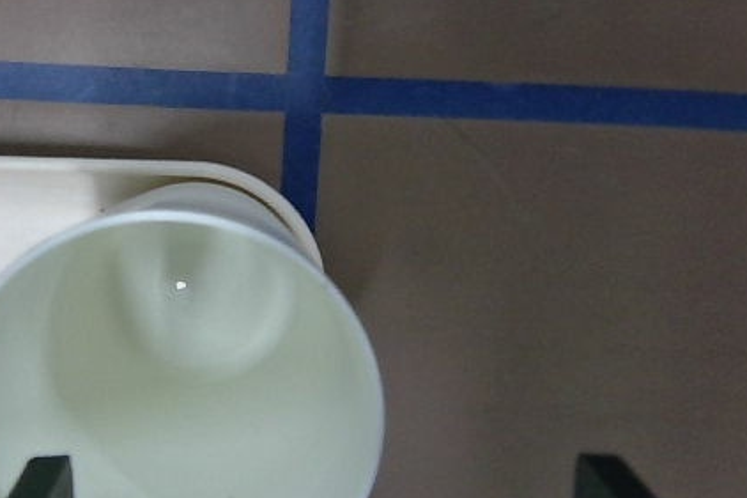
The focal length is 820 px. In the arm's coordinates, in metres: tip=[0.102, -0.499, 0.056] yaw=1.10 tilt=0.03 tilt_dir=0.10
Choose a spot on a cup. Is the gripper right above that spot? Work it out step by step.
Cup: at (167, 342)
Going straight down, the gripper lands at: (331, 471)
Gap right in the image ~ -0.039 m
Gap up in the image ~ 0.004 m
Image right, in the arm's axes = (cos(yaw), sin(yaw)) = (cos(1.10), sin(1.10)) = (0.454, 0.891)
Image up, in the arm's axes = (-sin(yaw), cos(yaw)) = (-0.891, 0.454)
Move = gap right * image right + gap up * image up = -0.039 * (0.454, 0.891) + 0.004 * (-0.891, 0.454) = (-0.021, -0.033) m
Goal = tip + move = (0.102, -0.499) + (-0.021, -0.033) = (0.081, -0.532) m
Distance to move = sqrt((-0.021)**2 + (-0.033)**2) = 0.039 m
Lined up (within 0.02 m)? 0.039 >= 0.02, so no
